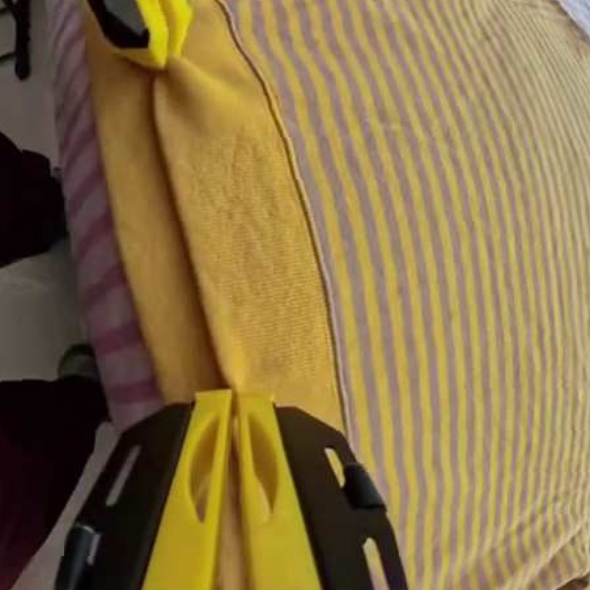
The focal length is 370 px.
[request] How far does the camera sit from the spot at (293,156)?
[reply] 10 inches.
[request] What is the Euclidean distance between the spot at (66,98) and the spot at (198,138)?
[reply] 6 inches.
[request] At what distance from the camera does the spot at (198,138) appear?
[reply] 9 inches.
